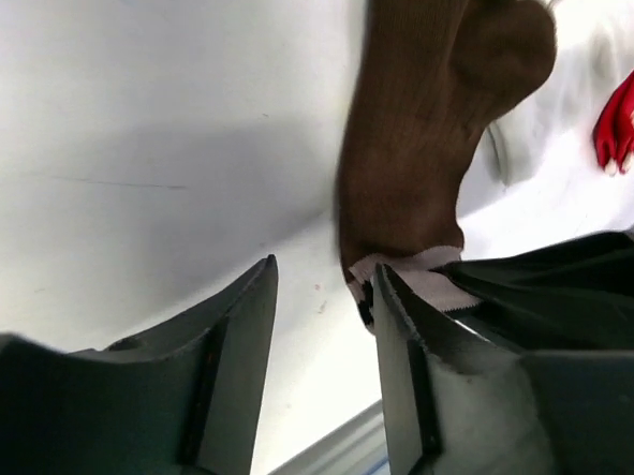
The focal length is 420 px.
### If the gripper wants to steer clear of the brown sock at (x=458, y=50), which way should it move laterally?
Left

### Would the fingertips overshoot the brown sock at (x=458, y=50) if the gripper advanced 0.03 m? Return a boolean.
False

